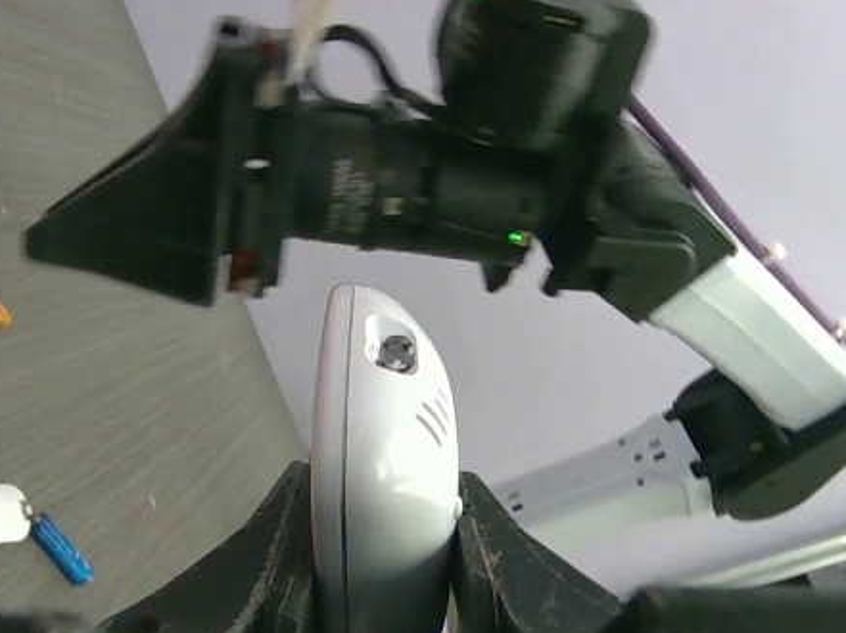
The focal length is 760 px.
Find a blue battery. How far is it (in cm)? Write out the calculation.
Pixel: (48, 536)
Opposite edges: (34, 518), (87, 582)
Apparent size = √((87 − 34)² + (582 − 518)²) = 83 px
True size ≈ 4.3 cm
Distance from the camera = focal length × true size ÷ apparent size = 760 × 4.3 ÷ 83 = 39.4 cm
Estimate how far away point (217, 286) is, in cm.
30.3
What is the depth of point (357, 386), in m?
0.095
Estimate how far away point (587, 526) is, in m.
0.522
